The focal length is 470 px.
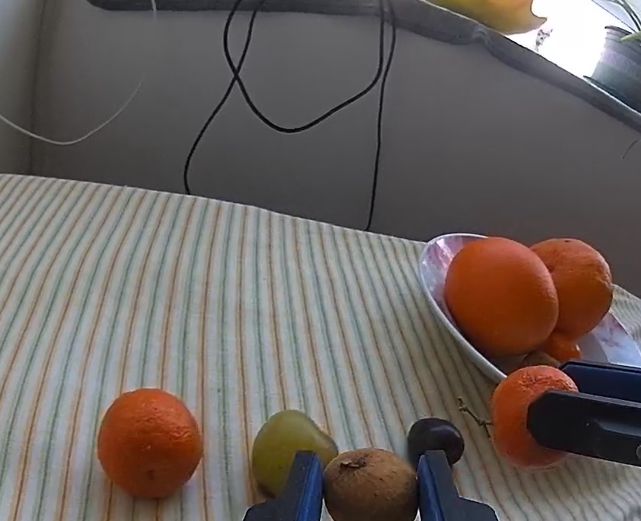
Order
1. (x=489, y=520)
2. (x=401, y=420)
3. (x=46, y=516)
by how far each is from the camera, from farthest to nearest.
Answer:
(x=401, y=420), (x=46, y=516), (x=489, y=520)

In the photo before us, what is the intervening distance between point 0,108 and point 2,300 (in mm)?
293

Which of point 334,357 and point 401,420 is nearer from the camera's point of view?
point 401,420

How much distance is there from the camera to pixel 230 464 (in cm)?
17.1

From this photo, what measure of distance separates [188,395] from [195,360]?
2.0 cm

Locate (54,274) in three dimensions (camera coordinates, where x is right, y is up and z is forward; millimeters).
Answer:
(-148, -2, 230)

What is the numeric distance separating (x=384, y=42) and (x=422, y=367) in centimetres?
36.3

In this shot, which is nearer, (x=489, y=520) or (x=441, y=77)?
(x=489, y=520)

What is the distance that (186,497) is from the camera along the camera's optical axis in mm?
153

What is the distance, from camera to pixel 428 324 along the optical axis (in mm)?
285

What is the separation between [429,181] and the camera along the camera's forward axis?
0.570 meters

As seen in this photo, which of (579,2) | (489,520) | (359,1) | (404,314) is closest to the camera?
(489,520)

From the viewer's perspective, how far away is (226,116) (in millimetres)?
494

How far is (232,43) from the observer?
1.435ft

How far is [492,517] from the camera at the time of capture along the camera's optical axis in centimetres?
8.1

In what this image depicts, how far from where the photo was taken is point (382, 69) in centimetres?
47.9

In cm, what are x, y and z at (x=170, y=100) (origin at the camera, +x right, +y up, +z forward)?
(-16.4, 17.9, 47.4)

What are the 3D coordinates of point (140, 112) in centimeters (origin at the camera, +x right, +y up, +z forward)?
(-20.0, 17.0, 47.6)

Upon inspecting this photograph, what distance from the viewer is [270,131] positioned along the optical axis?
1.677 ft

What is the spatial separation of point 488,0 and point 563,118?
180 millimetres

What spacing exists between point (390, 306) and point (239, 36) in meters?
0.325

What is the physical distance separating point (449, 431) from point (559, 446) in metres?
0.077

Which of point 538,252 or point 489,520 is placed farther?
point 538,252
